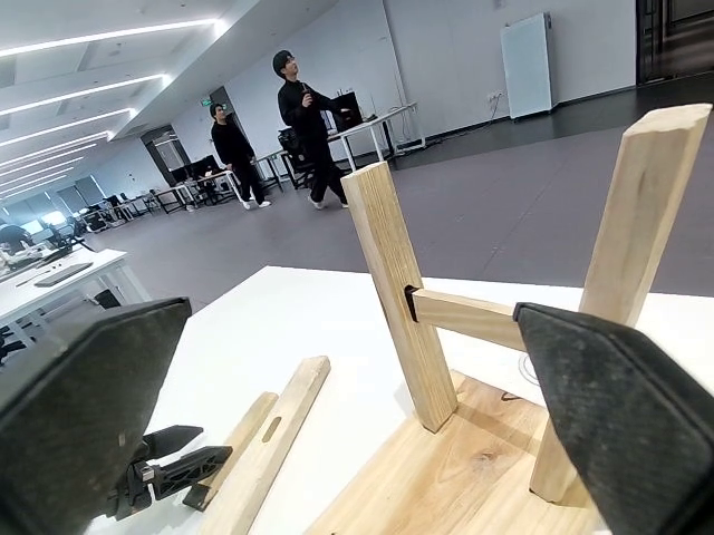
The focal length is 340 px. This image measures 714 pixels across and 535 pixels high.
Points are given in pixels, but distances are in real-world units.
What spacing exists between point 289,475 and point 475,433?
0.572 feet

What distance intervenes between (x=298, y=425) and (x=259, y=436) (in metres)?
0.042

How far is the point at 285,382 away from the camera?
0.437 meters

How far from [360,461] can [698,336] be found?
0.320m

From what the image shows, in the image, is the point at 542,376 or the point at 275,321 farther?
the point at 275,321

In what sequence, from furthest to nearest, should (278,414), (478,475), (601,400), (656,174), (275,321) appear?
(275,321)
(278,414)
(478,475)
(656,174)
(601,400)

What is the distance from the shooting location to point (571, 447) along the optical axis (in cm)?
7.2

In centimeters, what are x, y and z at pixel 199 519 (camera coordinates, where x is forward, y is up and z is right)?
(30.8, -21.2, -14.3)

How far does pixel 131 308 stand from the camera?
7.5 cm

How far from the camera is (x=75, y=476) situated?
0.182 ft

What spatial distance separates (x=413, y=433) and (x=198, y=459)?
0.205 metres

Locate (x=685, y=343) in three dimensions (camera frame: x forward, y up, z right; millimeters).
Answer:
(295, -50, 289)

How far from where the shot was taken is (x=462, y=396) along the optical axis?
0.293m

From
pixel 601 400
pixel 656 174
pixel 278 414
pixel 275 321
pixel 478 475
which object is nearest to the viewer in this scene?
pixel 601 400

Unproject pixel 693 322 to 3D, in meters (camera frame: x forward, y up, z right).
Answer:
(0.310, -0.033, 0.311)

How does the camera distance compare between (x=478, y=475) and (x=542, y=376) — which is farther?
(x=478, y=475)

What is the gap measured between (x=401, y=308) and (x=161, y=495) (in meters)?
0.268

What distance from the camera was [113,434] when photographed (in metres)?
0.065

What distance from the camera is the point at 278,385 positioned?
438mm

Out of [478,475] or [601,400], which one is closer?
[601,400]

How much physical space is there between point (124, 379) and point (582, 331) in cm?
9.3

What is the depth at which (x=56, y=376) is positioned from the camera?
5.3 cm

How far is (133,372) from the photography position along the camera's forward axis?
7.2 cm
